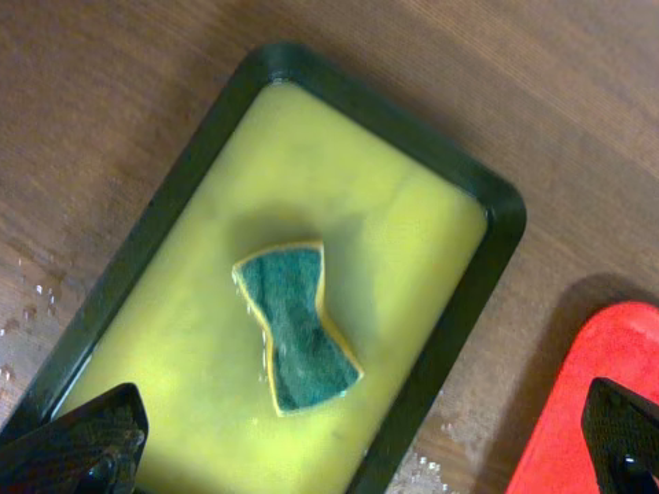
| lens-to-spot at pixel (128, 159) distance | 27.7 cm |
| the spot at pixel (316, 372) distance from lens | 25.0 cm |
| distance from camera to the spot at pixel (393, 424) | 27.0 cm |
